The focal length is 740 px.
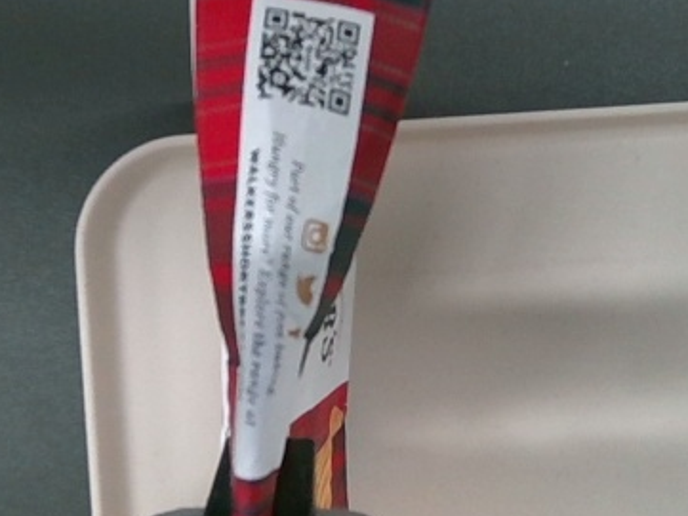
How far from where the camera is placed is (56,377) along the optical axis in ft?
0.771

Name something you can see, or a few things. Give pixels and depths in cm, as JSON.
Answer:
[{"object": "red cookie box", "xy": [292, 202], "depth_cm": 10.9}, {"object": "tray", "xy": [616, 339], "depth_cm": 24.4}]

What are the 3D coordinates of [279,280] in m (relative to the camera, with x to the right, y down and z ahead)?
(-0.010, 0.003, 0.111)

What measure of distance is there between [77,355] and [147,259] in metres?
0.038

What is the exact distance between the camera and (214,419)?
0.781 feet

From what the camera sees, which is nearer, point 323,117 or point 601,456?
point 323,117

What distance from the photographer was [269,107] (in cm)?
10.7

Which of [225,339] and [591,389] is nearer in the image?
[225,339]

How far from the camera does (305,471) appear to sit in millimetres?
142

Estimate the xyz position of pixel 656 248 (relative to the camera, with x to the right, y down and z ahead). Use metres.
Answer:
(0.102, -0.003, 0.246)

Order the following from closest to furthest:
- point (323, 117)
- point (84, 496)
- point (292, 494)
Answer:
point (323, 117) → point (292, 494) → point (84, 496)

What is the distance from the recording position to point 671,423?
9.64 inches

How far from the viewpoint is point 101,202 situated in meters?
0.232

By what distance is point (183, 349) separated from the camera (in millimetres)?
237

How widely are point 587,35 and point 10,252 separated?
20.3 cm

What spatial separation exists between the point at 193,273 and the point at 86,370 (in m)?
0.045

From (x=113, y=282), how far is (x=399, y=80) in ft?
0.494

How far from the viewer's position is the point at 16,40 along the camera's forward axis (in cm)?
23.5
